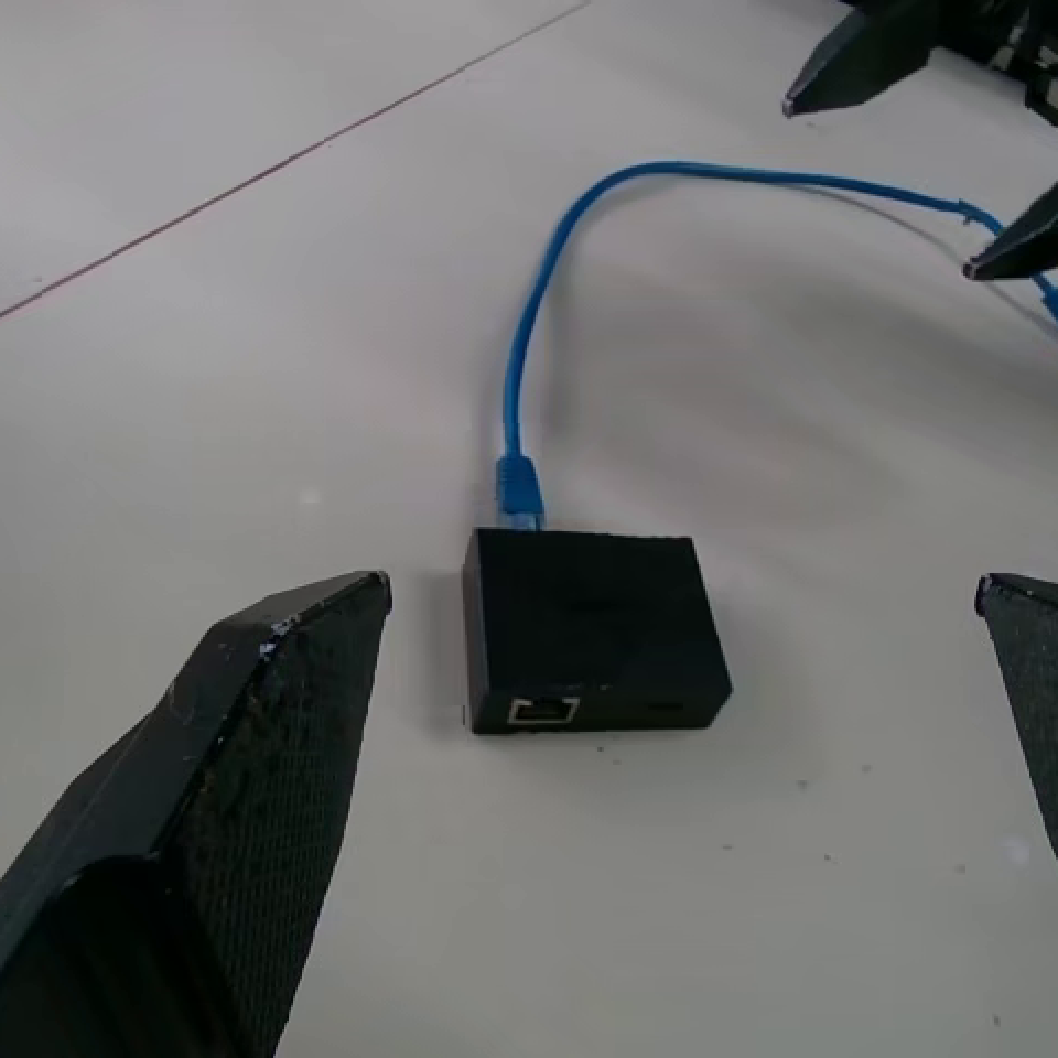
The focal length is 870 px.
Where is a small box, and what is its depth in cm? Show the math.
Pixel: (594, 638)
Opposite edges: (469, 632), (714, 626)
Span in pixels = √((714 - 469)² + (632 - 626)²) = 245 px
Actual span ≈ 5.5 cm
Depth = focal length · actual span / span in pixels = 870 · 5.5 / 245 = 19.5 cm
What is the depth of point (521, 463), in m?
0.230
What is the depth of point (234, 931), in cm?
6.4
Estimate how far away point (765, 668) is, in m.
0.215
